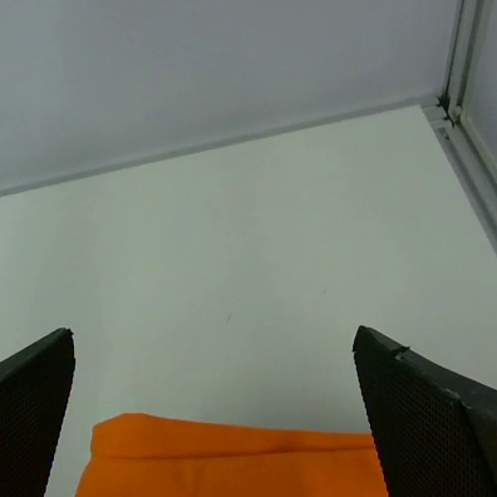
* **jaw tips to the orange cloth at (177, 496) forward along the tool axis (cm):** 1.5
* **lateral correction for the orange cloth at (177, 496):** left
